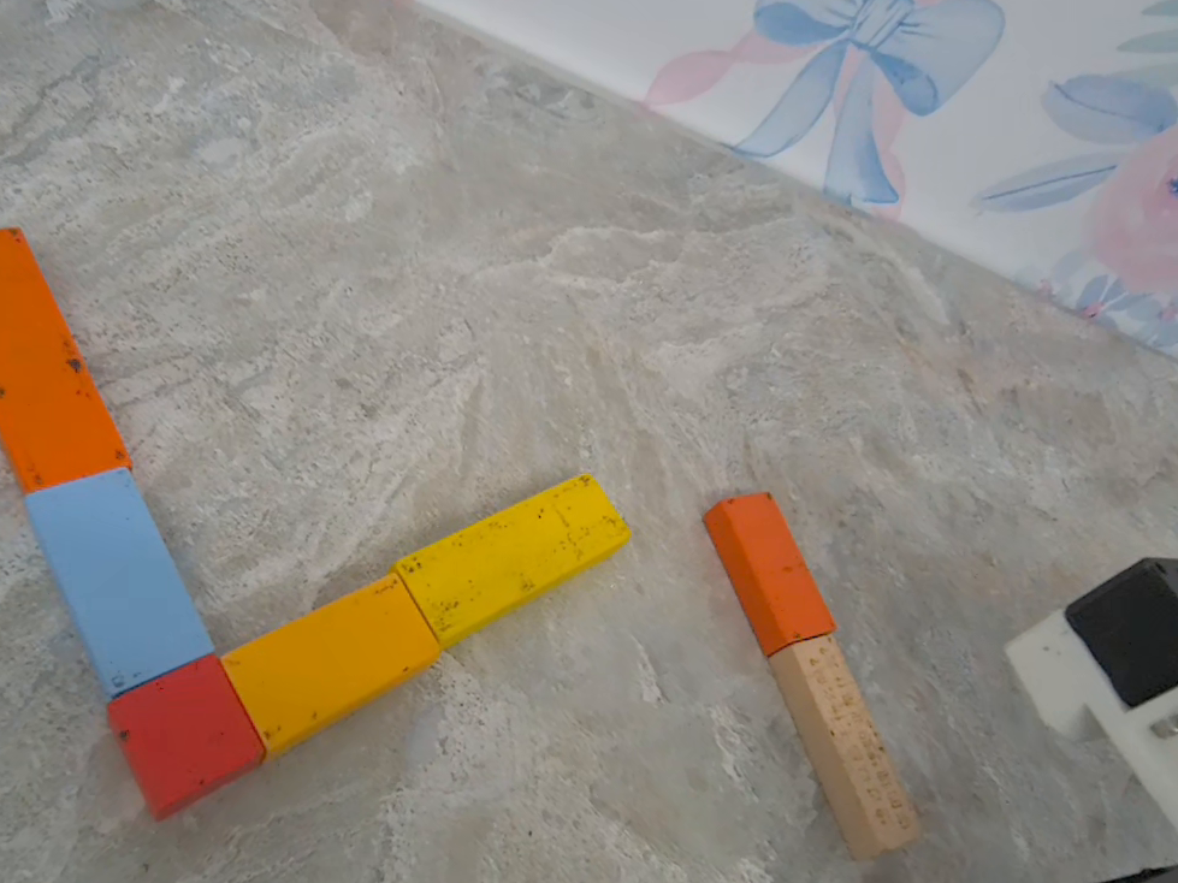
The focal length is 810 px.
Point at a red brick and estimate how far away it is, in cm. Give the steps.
Position in the image: (181, 722)
Opposite edges: (157, 678), (212, 789)
Span in the image = sqrt((212 - 157)**2 + (789 - 678)**2) = 124 px
True span ~ 3.1 cm
Depth = focal length * true span / span in the image = 810 * 3.1 / 124 = 20.2 cm
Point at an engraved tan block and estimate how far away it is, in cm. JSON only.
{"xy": [846, 752], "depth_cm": 29.6}
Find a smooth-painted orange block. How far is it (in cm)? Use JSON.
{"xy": [60, 437], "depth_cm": 23.3}
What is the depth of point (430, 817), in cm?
24.2
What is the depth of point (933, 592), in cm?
37.6
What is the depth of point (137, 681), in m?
0.212
